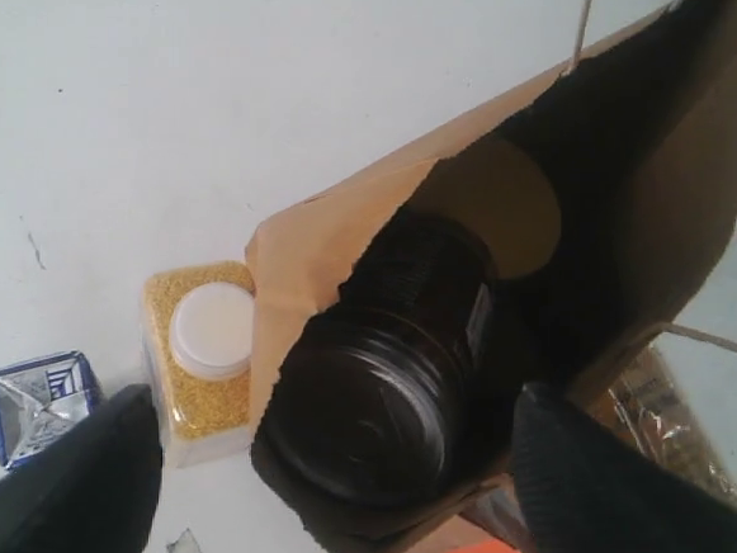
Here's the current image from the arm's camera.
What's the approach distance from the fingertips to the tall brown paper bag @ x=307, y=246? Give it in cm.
11.3

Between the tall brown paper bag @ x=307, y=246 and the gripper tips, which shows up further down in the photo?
the gripper tips

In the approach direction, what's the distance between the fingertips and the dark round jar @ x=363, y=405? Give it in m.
0.091

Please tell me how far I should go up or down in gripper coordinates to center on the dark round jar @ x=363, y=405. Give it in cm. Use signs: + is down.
5.5

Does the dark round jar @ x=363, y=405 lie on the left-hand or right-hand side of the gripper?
right

